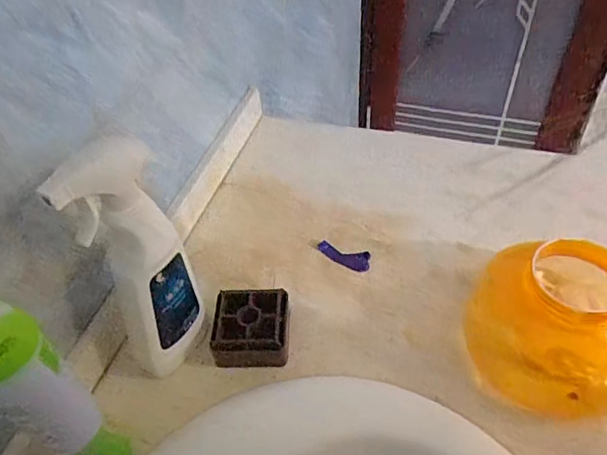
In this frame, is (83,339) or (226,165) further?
(226,165)

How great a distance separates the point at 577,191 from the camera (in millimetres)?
702

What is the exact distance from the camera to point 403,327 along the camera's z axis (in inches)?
23.08

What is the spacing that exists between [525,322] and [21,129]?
49.6 cm

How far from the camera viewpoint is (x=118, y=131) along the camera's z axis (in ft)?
1.73

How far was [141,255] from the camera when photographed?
1.481 feet

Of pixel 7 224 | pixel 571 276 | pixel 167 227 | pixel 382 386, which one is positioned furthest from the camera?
pixel 571 276

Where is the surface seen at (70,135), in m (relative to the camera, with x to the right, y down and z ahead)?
(-0.209, -0.082, 0.467)

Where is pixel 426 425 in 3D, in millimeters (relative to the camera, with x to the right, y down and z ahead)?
(118, 191, 502)

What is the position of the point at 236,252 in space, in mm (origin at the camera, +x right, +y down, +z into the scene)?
(-87, 33, 683)

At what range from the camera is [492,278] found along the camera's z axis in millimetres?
562

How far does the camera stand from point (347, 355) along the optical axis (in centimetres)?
56.2

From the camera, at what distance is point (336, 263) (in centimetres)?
65.6

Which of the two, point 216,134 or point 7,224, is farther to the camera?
point 216,134

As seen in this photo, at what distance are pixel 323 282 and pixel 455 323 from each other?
0.522 ft

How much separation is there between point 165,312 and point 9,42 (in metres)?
0.26

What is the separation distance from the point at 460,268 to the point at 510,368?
0.15m

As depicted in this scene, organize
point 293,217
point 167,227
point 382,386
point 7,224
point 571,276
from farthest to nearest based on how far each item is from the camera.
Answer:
point 293,217 > point 571,276 > point 382,386 > point 167,227 > point 7,224

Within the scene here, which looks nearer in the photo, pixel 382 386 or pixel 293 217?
pixel 382 386

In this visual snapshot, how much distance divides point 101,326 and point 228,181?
0.31 metres

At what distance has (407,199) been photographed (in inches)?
28.61

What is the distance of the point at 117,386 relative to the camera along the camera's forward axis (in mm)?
554

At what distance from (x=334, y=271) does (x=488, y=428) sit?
0.24m
